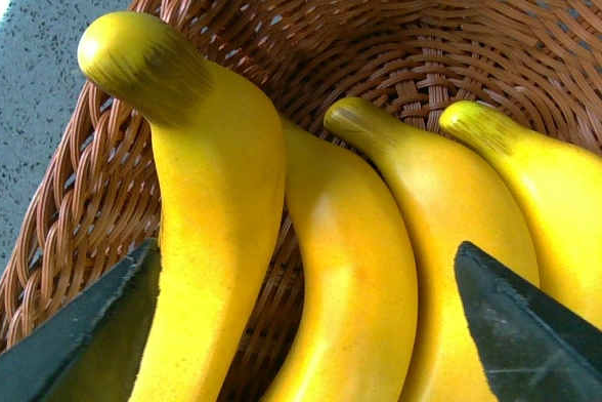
The left/right gap between the gripper fingers and the basket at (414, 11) measures 4.6 cm to the right.
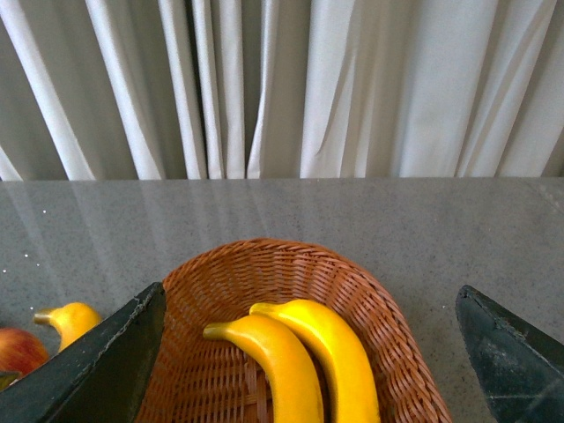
The left/right gap between the gripper fingers and the apple measures 22.4 cm to the left.
